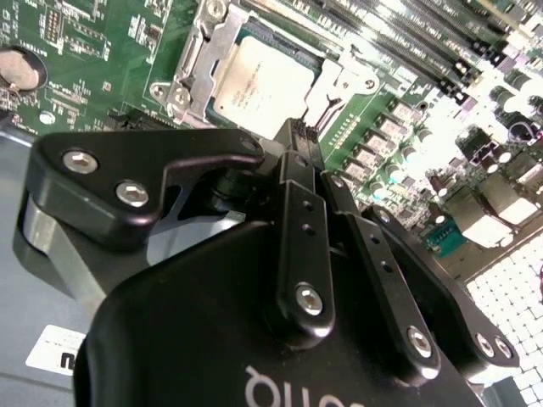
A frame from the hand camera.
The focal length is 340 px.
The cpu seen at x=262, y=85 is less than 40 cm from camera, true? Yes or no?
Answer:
Yes
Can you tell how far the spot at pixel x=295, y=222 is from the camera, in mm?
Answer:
Approx. 89 mm
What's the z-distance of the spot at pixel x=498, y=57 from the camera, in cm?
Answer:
Approx. 14.7 cm
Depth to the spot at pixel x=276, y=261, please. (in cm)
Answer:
Approx. 7.7 cm
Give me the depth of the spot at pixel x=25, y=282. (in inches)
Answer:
Approx. 5.7 in
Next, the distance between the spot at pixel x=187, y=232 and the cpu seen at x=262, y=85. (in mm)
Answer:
Approx. 103 mm
